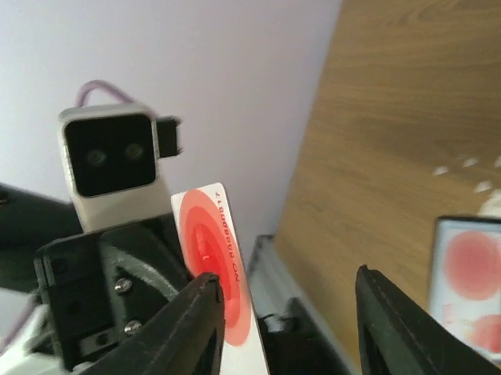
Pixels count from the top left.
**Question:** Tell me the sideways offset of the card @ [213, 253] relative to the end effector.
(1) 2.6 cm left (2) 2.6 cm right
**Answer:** 1

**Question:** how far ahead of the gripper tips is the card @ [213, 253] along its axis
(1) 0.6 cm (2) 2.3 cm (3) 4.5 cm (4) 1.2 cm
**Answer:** 2

